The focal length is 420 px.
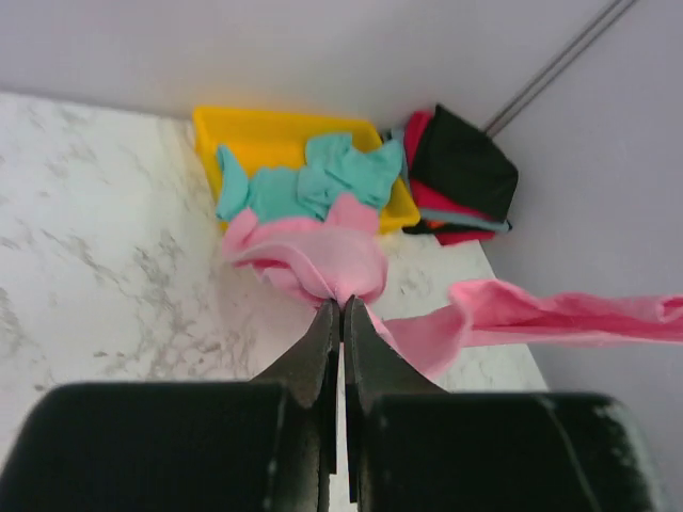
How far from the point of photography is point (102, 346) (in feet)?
1.576

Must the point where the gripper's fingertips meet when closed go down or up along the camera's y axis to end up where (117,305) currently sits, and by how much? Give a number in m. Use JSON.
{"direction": "down", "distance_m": 0.040}

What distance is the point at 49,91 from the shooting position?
60.2 centimetres

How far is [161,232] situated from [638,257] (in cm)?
81.2

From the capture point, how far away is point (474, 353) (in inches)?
30.43

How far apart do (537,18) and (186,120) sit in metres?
0.653

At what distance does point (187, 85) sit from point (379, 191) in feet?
1.240

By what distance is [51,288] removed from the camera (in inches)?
19.07

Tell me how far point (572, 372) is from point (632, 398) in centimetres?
11.0

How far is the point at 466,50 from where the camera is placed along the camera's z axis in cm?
76.8

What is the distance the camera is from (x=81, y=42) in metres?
0.557

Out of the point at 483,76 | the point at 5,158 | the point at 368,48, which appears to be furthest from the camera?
the point at 483,76

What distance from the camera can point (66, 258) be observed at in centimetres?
50.8

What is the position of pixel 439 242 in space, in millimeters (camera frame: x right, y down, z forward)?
(194, -32, 884)

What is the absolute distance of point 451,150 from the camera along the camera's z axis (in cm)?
82.0

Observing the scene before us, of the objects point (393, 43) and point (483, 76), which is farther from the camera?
point (483, 76)

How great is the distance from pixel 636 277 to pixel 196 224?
0.772 meters

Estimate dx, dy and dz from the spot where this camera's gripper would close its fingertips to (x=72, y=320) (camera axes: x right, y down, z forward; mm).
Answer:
(-317, 54, 329)

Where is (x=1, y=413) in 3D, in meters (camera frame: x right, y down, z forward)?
(-0.342, 0.154, 0.409)

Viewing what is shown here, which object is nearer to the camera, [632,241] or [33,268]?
[33,268]

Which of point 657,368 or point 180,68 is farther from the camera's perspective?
point 657,368

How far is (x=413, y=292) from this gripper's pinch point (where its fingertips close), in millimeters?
638

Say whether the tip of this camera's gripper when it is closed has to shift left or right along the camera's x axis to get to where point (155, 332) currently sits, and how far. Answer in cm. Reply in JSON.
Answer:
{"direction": "left", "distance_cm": 23.7}

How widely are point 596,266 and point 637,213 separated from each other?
0.121 meters

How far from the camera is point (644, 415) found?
74.9 cm

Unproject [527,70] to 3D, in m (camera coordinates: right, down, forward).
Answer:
(0.377, -0.391, 0.865)

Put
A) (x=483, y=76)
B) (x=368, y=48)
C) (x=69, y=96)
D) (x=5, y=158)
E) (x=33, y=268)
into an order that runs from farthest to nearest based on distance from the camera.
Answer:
(x=483, y=76) > (x=368, y=48) > (x=69, y=96) > (x=5, y=158) > (x=33, y=268)
